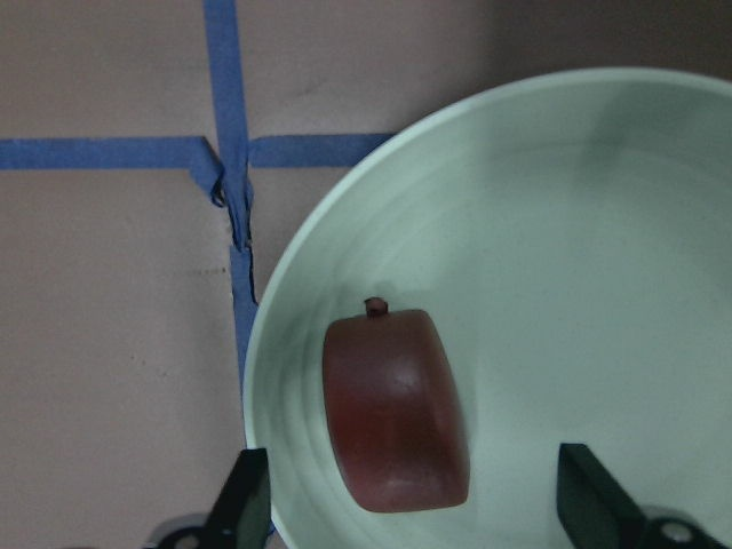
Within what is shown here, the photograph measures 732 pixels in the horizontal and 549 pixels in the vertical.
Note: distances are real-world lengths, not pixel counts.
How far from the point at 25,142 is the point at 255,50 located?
0.273 feet

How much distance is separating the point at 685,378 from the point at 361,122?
133mm

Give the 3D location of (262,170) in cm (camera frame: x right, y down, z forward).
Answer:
(-3.4, -3.4, 17.1)

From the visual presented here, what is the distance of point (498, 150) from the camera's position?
0.480 feet

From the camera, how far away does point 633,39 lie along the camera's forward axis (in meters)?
0.152

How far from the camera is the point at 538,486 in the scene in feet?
0.618

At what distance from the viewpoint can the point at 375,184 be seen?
0.475 feet

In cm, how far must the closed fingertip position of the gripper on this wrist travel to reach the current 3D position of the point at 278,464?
4.4

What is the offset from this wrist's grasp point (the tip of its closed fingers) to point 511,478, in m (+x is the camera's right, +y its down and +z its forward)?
(0.038, 0.014, 0.028)

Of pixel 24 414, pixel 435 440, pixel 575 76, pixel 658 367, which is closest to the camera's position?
pixel 575 76

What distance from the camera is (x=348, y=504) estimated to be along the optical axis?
0.617 ft

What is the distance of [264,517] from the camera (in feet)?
0.492

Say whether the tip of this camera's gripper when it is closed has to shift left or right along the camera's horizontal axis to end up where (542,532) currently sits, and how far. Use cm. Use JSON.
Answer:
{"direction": "right", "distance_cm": 5.1}

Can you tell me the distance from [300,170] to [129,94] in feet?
0.192

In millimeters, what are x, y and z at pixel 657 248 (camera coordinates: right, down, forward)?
(88, -8, 162)

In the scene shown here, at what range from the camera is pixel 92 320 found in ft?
0.624

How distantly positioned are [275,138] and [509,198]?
7.5cm

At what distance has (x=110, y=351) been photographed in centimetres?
19.3

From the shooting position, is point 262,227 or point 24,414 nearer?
point 262,227

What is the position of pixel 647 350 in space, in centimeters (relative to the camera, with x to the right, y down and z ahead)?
(9.0, 2.4, 17.2)

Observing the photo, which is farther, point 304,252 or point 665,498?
point 665,498

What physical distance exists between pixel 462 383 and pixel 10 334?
16.5 centimetres

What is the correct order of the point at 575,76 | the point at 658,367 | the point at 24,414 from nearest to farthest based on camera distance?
the point at 575,76, the point at 658,367, the point at 24,414

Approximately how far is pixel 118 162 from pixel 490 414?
15.0 cm

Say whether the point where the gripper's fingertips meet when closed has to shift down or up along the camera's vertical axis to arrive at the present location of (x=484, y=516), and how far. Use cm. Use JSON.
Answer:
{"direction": "down", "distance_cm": 3.0}

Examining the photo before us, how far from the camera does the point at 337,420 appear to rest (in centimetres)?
15.0

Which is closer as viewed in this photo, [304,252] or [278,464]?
[304,252]
